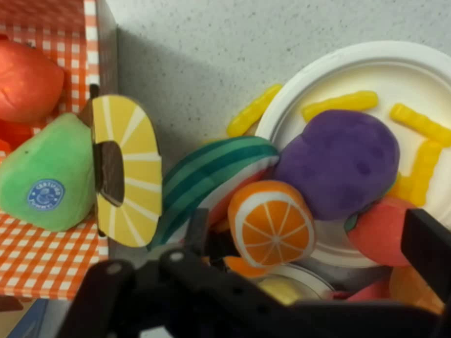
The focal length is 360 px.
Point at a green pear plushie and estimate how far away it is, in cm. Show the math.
Location: (44, 193)
Edge pixels: (25, 142), (82, 219)
Size in the image = √((82 − 25)² + (219 − 142)²) = 96 px
Actual size ≈ 6.3 cm
Depth = focal length × actual size / size in the image = 360 × 6.3 / 96 = 23.6 cm
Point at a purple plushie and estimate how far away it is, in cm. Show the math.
Location: (340, 159)
Edge pixels: (305, 127), (377, 199)
Size in the image = √((377 − 305)² + (199 − 127)²) = 102 px
Actual size ≈ 6.6 cm
Depth = focal length × actual size / size in the image = 360 × 6.6 / 102 = 23.3 cm
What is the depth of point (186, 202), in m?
0.22
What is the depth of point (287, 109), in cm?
25.5
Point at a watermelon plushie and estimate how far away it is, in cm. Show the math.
Location: (229, 164)
Edge pixels: (178, 163), (226, 211)
Size in the image = √((226 − 178)² + (211 − 163)²) = 68 px
Actual size ≈ 4.4 cm
Depth = focal length × actual size / size in the image = 360 × 4.4 / 68 = 23.3 cm
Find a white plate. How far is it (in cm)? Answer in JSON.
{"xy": [416, 77], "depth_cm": 25.1}
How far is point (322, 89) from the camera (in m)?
0.26
